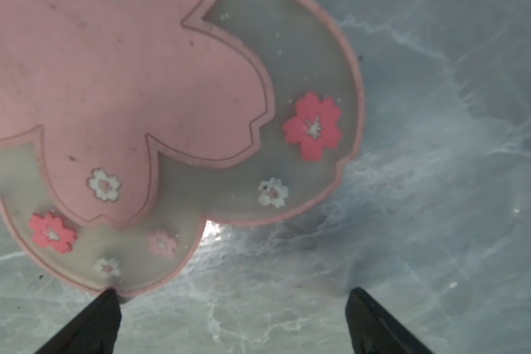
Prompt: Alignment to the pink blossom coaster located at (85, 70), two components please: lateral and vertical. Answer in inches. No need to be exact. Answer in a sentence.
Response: The offset is 2 inches left and 3 inches up.

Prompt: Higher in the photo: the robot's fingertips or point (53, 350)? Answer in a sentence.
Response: In the photo, the robot's fingertips appear higher than point (53, 350).

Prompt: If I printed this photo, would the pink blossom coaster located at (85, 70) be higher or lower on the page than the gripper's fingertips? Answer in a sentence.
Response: In the photo, the pink blossom coaster located at (85, 70) appears higher than the gripper's fingertips.

